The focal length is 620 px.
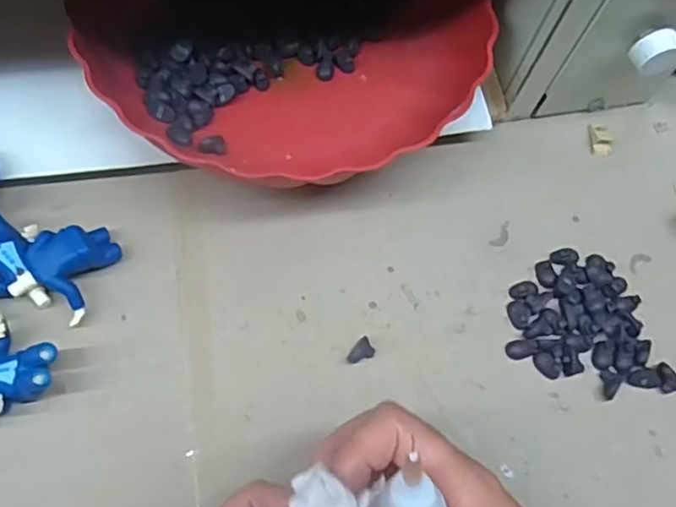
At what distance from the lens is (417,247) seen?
37.8cm

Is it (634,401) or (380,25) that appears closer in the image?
(634,401)

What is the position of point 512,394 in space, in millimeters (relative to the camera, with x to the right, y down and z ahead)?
(94, 76, 347)

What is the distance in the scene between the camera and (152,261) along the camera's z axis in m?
0.353

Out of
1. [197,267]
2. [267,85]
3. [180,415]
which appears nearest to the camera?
[180,415]

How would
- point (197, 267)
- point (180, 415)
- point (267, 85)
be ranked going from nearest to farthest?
1. point (180, 415)
2. point (197, 267)
3. point (267, 85)

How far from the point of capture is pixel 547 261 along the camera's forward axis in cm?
38.0

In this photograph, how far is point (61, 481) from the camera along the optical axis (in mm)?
302

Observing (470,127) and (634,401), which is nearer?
(634,401)

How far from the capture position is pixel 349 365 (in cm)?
34.1

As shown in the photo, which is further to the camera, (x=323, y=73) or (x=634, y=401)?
(x=323, y=73)

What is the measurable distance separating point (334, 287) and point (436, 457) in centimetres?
13.6

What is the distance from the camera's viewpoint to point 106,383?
12.80 inches

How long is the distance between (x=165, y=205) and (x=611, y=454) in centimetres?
28.4

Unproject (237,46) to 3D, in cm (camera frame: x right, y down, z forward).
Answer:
(-6.4, -13.3, 39.2)

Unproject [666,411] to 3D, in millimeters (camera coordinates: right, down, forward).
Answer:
(178, 86, 352)

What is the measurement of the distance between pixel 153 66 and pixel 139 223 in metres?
0.101

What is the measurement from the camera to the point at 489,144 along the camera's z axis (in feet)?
1.353

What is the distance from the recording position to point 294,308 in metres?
0.353

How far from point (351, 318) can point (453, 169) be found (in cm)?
12.3

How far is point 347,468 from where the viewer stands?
240 millimetres

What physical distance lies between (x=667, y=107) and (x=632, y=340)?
18.5 centimetres

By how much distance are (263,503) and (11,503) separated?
129 millimetres
